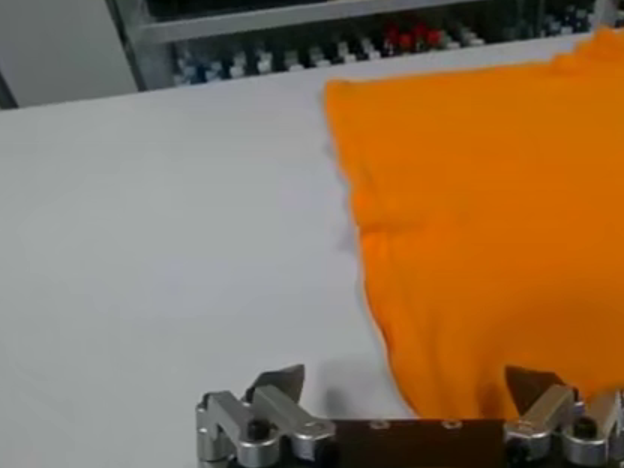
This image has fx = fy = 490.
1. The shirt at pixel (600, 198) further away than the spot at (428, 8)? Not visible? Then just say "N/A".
no
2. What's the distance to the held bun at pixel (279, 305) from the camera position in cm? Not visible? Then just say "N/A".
N/A
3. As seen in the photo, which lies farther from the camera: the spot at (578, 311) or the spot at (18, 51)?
spot at (18, 51)
